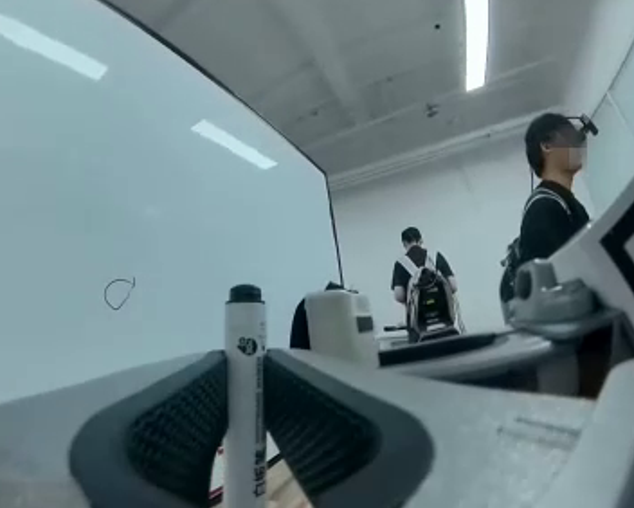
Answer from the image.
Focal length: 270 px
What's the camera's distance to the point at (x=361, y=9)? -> Looks like 182.7 cm.
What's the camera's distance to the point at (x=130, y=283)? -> Looks like 31.4 cm.
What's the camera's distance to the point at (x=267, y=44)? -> Looks like 197.4 cm.
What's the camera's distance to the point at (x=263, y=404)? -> Looks like 10.9 cm.
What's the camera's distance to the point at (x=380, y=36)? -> Looks like 210.3 cm.
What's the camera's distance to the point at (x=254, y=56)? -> Looks like 206.3 cm.
